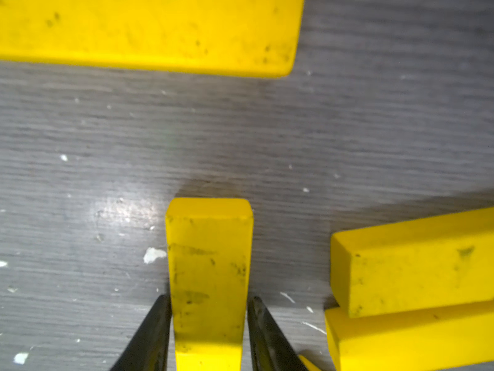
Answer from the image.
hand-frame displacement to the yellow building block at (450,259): 0.08 metres to the right, 0.04 metres up, 0.01 metres back
